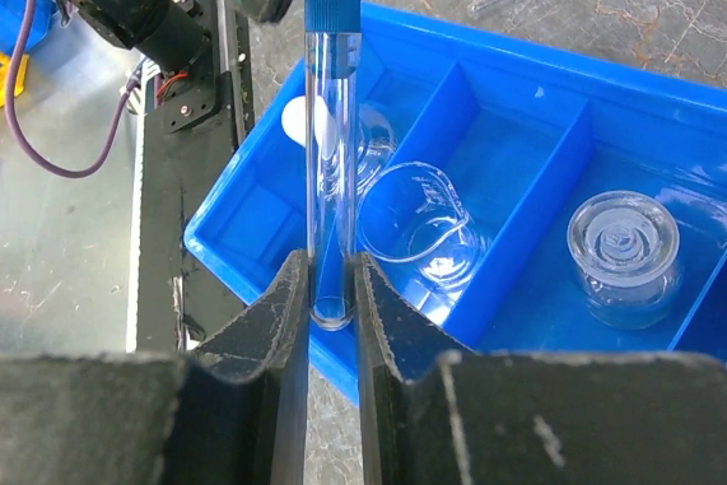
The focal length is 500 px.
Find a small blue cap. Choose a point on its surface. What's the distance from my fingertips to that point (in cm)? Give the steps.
Where the fingertips would meet: at (333, 266), depth ≈ 14.9 cm
Small blue cap: at (332, 10), depth ≈ 10.7 cm
Forward = object depth − fingertip depth = 10.7 − 14.9 = -4.2 cm
Right of the fingertips ≈ 0.0 cm
Down from the fingertips ≈ -6.1 cm
Distance = √(forward² + right² + down²) = √((-4.2)² + 0.0² + (-6.1)²) = 7.4 cm
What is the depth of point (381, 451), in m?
0.060
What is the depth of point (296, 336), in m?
0.087
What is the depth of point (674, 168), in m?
0.260
